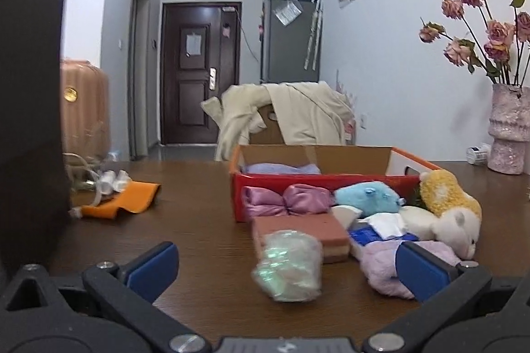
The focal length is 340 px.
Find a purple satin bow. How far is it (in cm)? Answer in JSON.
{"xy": [301, 199], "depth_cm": 42.2}
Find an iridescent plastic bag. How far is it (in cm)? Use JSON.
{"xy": [288, 269], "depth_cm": 27.5}
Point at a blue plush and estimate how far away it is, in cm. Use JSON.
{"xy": [372, 197], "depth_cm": 41.2}
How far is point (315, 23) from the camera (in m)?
3.102
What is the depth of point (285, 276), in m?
0.274
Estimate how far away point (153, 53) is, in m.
4.231
